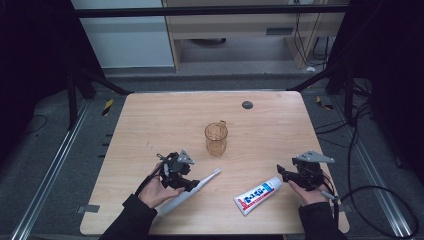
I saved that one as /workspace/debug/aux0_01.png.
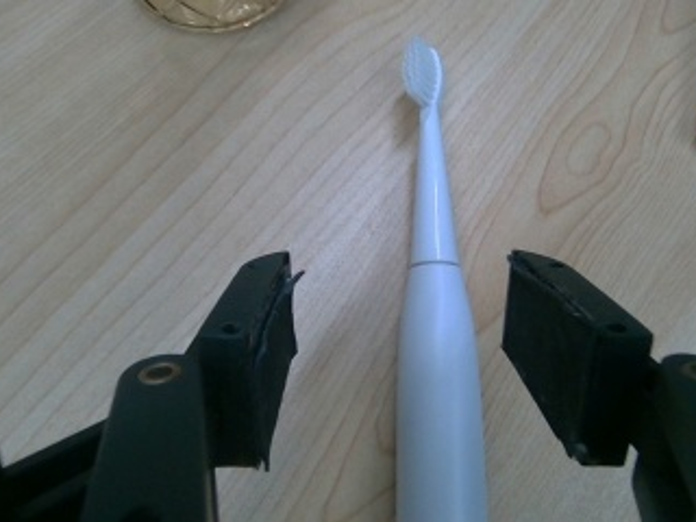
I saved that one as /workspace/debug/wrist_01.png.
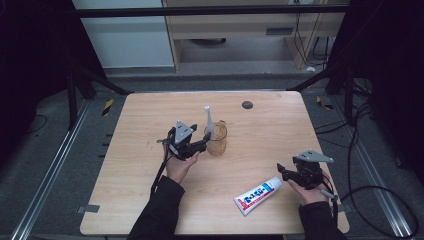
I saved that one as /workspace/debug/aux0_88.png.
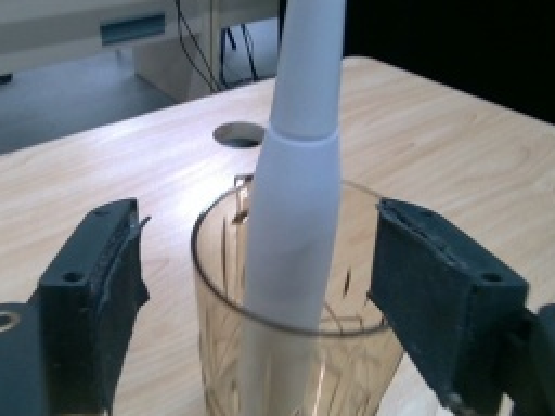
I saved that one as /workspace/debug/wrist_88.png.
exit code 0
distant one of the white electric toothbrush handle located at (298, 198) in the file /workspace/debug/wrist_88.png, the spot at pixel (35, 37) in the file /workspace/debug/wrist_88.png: the spot at pixel (35, 37) in the file /workspace/debug/wrist_88.png
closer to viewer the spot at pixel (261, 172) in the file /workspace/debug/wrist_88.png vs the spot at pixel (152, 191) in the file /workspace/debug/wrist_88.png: the spot at pixel (261, 172) in the file /workspace/debug/wrist_88.png
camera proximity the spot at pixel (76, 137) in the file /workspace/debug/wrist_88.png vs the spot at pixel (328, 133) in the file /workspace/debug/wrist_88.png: the spot at pixel (328, 133) in the file /workspace/debug/wrist_88.png
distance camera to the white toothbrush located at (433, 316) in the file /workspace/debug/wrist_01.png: 14 cm
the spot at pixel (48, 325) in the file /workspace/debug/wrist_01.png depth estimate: 15 cm
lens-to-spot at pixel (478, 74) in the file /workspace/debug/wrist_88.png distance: 117 cm
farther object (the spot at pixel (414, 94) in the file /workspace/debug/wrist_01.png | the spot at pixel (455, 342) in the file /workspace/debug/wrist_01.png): the spot at pixel (414, 94) in the file /workspace/debug/wrist_01.png
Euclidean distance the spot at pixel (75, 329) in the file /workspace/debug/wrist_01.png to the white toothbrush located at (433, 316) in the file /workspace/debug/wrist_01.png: 12 cm
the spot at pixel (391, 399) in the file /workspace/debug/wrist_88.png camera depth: 22 cm
